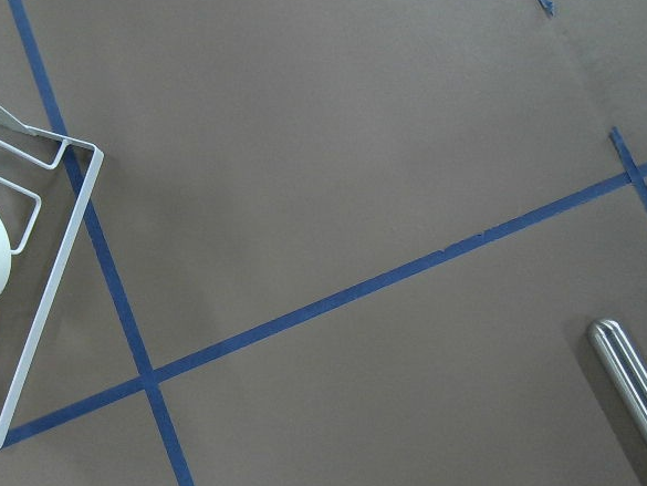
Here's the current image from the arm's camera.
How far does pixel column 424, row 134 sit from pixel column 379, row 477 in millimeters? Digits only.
257
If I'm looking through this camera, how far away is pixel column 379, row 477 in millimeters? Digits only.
358
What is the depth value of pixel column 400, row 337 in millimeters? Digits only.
377
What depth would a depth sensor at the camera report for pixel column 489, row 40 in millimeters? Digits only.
423
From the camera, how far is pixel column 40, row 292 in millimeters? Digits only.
375
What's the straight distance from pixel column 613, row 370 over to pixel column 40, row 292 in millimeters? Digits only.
419
